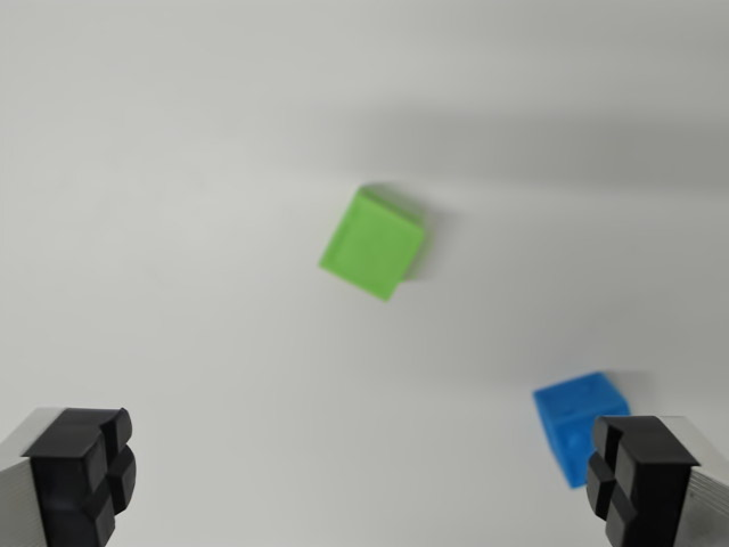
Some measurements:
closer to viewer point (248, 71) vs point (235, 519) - Point (248, 71).
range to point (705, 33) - 39.1 cm.
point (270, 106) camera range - 41.1 cm.
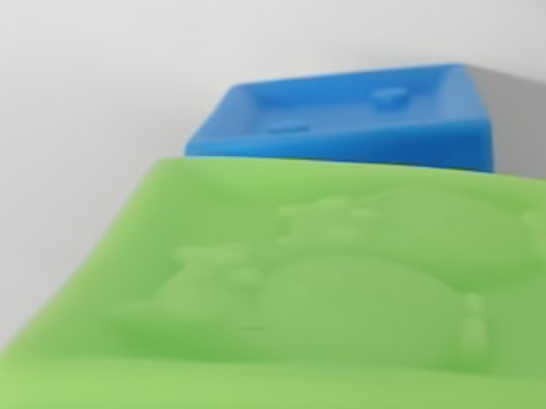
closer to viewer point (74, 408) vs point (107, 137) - Point (74, 408).
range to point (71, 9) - 19.9 cm.
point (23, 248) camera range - 21.9 cm.
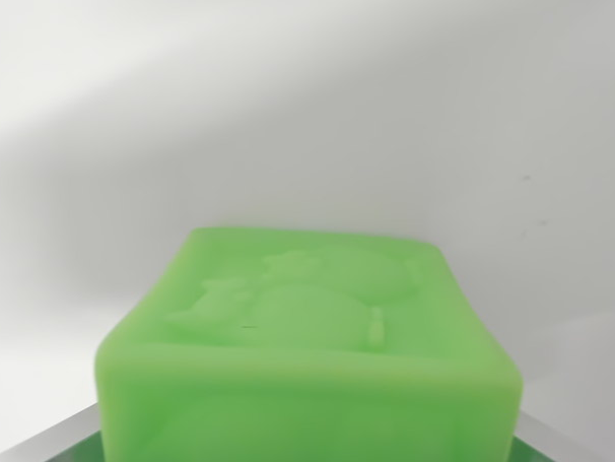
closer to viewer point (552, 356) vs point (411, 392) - Point (411, 392).
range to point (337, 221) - 11.4 cm.
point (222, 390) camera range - 6.8 cm.
